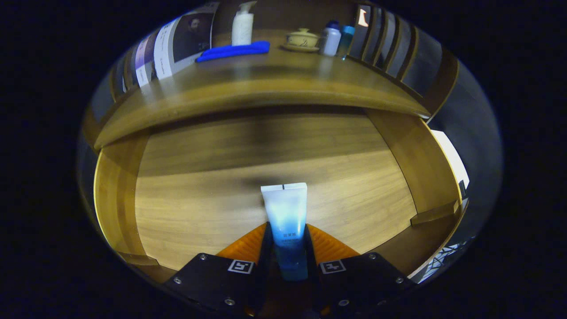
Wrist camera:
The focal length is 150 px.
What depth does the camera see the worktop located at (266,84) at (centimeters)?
10.1 centimeters or so.
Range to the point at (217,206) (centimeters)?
Roughly 16.4 centimeters.
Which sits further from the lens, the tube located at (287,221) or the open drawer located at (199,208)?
That would be the open drawer.
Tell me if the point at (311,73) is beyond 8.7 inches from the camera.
no
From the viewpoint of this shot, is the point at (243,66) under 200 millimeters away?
yes
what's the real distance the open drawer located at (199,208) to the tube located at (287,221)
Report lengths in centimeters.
That's roughly 12.0 centimeters.
